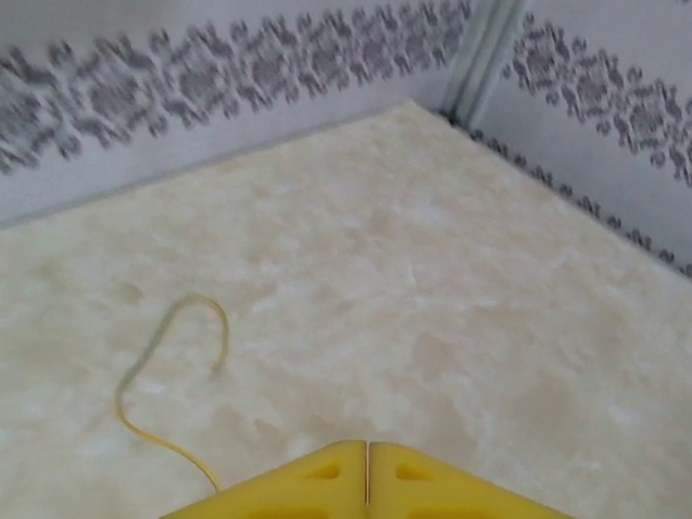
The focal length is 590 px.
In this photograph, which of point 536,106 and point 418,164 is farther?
point 536,106

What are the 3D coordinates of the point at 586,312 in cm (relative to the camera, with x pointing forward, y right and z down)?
(41.9, 17.4, 3.8)

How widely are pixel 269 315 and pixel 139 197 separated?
128mm

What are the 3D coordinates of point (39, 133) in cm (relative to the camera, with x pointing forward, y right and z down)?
(33.0, -17.1, -7.0)

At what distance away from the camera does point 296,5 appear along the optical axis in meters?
0.411

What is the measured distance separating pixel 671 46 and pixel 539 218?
193 mm

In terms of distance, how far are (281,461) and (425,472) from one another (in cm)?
21.5

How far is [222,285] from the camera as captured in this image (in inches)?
13.91

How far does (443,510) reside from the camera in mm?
72

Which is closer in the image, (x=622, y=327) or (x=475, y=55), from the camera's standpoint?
(x=622, y=327)

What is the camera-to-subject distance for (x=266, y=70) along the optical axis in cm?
42.9

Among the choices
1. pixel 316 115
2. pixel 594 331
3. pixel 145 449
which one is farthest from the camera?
pixel 316 115

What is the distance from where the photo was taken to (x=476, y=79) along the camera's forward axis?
2.045 feet

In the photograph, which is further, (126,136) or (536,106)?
(536,106)

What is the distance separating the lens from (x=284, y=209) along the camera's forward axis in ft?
1.381

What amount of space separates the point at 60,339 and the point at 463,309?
0.788 ft

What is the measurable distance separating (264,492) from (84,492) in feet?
0.696

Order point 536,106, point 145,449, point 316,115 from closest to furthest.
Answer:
point 145,449 < point 316,115 < point 536,106

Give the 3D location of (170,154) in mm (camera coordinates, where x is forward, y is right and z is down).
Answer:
(409, -121, -73)

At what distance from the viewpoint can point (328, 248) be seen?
0.402 meters

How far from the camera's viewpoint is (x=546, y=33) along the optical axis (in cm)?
57.1

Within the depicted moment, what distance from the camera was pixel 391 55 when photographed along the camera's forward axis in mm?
530

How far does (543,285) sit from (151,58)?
307 millimetres
